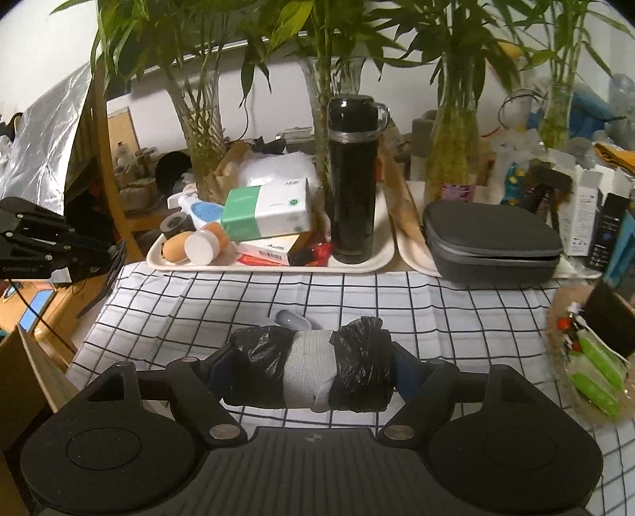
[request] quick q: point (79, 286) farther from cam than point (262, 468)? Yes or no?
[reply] Yes
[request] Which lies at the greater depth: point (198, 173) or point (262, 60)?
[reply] Point (198, 173)
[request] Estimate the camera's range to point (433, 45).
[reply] 34.5 cm
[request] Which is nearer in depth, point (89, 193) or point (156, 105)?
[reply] Point (89, 193)
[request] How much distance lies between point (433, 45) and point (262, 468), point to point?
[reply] 54.4 cm
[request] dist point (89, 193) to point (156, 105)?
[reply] 62.1 cm
